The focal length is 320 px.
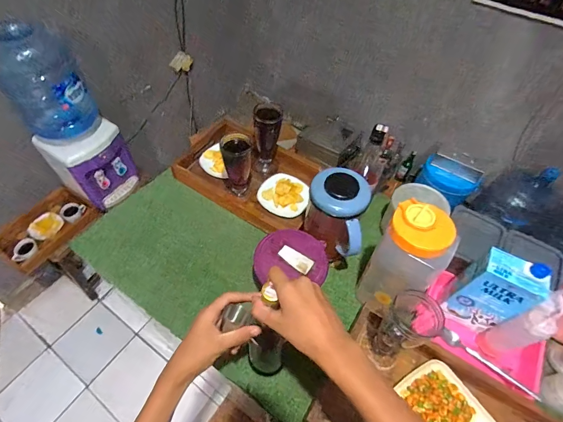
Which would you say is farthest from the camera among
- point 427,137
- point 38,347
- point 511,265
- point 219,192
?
point 427,137

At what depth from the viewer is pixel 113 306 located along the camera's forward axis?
5.556ft

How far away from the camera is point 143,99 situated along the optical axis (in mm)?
1829

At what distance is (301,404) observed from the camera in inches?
23.03

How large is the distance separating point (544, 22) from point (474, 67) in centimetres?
28.8

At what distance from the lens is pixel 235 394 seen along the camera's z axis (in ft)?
4.000

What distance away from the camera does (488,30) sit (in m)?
1.534

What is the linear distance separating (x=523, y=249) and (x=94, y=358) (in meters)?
1.796

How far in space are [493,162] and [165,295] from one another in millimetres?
1729

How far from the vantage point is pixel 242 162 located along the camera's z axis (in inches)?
30.80

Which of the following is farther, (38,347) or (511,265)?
(38,347)

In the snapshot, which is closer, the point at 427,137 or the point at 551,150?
the point at 551,150

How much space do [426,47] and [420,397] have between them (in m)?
1.690

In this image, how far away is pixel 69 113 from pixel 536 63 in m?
1.977

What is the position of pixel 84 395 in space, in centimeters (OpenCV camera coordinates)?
(-94.1, 87.9, 143.1)

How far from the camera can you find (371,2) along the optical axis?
1741 mm

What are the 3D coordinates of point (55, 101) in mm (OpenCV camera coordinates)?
(-835, -405, 1104)

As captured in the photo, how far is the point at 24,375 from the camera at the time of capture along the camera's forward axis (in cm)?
142.6

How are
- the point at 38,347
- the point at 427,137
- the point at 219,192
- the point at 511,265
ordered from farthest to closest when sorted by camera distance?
the point at 427,137
the point at 38,347
the point at 219,192
the point at 511,265

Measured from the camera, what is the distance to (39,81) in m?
1.050

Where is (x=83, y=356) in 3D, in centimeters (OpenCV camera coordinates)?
(-101.0, 73.8, 152.8)

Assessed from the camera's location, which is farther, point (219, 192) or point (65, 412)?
point (65, 412)

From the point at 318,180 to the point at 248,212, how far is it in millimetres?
263
